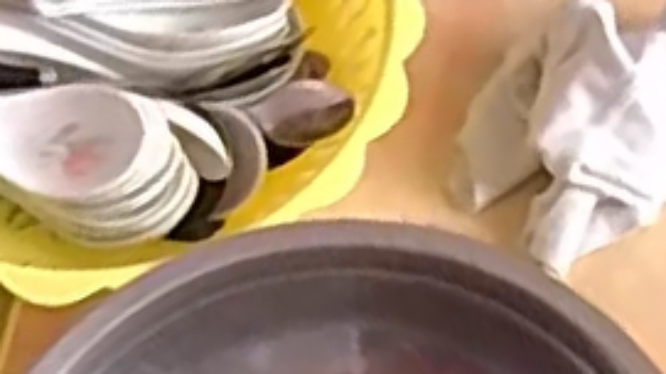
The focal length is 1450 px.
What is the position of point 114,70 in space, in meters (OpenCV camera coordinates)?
(-0.089, -0.047, 0.594)

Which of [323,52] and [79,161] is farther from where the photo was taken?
[323,52]

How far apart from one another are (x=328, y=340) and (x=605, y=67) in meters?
0.157

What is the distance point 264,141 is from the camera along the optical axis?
58.1cm

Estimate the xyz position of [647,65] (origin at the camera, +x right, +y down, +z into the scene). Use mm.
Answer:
(126, -49, 573)

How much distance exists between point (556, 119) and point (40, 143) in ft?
0.668

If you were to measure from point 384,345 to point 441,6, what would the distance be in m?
0.193

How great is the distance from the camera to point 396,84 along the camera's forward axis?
0.568 metres

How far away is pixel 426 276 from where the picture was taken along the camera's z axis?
1.737 ft

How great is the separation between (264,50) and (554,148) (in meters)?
0.124

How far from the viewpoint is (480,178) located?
613mm

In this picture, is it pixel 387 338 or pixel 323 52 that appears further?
pixel 323 52

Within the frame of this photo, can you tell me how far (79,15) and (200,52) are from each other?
51 millimetres

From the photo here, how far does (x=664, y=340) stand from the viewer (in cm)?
58.6

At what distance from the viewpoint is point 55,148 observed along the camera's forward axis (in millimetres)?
566

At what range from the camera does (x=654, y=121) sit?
1.894ft

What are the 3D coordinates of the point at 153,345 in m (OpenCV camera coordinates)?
(-0.067, 0.059, 0.543)

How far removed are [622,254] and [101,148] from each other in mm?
218

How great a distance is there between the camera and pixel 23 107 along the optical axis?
569 mm

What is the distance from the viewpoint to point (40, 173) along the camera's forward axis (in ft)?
1.839
